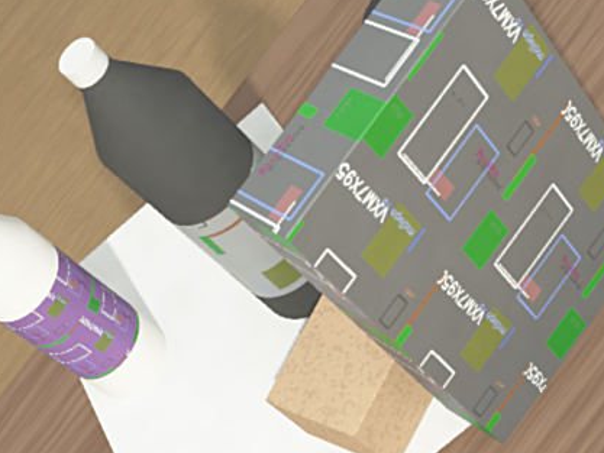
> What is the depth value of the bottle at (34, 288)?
108.6 cm
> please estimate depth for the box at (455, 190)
86.1 cm
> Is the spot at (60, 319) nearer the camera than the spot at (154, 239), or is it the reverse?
the spot at (60, 319)
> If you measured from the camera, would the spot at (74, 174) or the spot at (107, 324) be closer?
the spot at (107, 324)
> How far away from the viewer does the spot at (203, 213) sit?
102.8 cm
